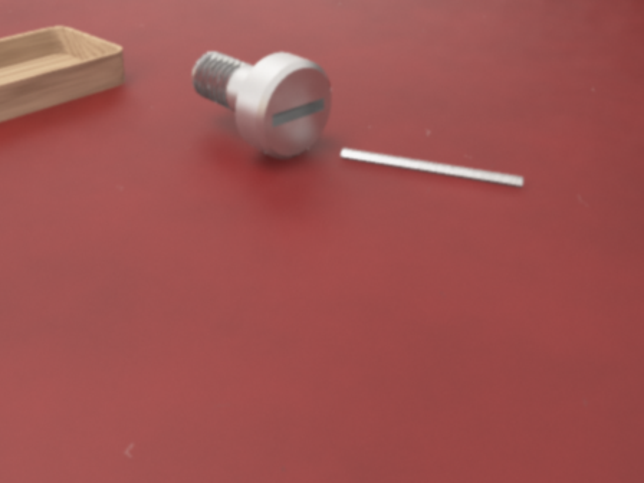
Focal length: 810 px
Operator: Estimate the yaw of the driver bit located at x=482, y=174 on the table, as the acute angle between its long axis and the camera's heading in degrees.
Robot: 73°.
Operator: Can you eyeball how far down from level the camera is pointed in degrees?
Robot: 31°.
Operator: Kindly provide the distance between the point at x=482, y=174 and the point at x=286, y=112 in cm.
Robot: 7.5 cm.
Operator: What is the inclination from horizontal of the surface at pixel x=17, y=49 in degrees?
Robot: 90°.
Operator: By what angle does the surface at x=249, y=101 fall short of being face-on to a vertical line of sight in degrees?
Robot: 69°.
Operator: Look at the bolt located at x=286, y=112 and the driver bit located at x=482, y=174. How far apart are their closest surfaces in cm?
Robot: 1.1 cm.
